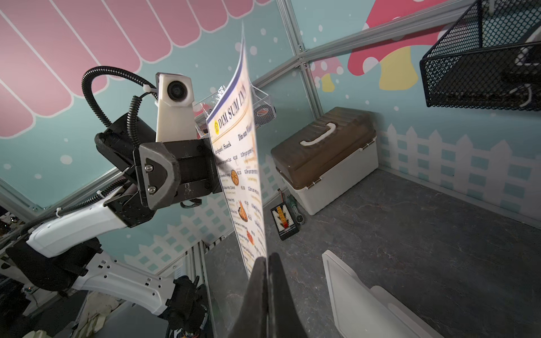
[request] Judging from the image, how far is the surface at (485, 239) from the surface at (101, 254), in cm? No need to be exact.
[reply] Approximately 84 cm.
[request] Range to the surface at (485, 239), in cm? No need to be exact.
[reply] 41 cm from the camera.
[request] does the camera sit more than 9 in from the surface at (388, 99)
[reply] yes
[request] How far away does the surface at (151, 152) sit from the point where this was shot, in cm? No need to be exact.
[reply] Depth: 18 cm.
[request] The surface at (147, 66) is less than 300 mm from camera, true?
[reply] no
